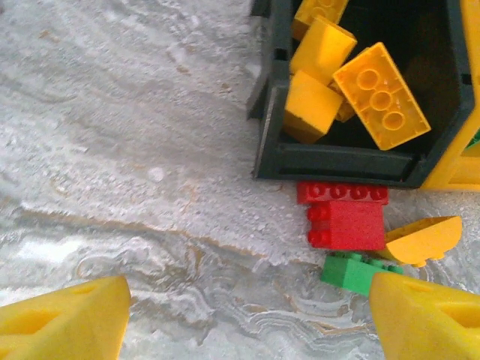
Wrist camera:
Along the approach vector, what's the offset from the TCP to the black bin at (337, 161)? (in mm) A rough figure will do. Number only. 106
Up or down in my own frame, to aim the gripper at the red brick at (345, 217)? down
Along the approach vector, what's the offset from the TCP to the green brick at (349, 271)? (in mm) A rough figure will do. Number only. 74
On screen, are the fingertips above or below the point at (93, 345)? above
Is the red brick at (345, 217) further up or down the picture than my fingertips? up
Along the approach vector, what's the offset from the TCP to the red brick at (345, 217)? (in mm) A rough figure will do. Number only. 95
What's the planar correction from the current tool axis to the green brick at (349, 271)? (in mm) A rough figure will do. 64 to the right; 60 down
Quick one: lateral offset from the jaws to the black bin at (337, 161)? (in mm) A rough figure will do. 57 to the right
